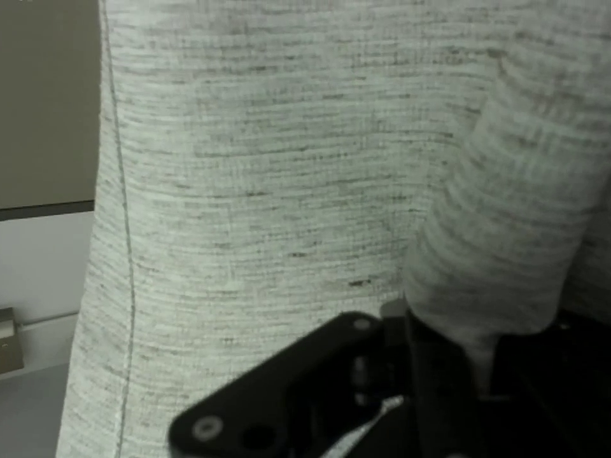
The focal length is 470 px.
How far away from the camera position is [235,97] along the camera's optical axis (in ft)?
0.409

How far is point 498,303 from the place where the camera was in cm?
11.4

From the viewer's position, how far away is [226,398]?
94mm

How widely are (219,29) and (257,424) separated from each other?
9.3 cm

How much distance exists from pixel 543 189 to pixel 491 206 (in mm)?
12

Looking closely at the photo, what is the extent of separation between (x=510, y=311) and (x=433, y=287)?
20mm

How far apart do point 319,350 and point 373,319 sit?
0.063 ft

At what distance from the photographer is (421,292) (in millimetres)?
123

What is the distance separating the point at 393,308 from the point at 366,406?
0.030 m

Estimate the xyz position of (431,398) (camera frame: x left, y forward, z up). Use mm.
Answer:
(-23, 85, -31)

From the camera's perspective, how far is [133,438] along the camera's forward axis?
16.1cm

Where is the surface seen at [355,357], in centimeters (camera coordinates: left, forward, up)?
(-1.2, 11.2, -3.1)

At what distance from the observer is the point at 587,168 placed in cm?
9.6

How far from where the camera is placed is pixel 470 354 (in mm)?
108

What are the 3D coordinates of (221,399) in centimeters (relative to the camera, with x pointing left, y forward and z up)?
(1.7, 9.4, -3.4)

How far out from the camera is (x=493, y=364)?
104 millimetres

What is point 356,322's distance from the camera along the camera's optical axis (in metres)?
0.118
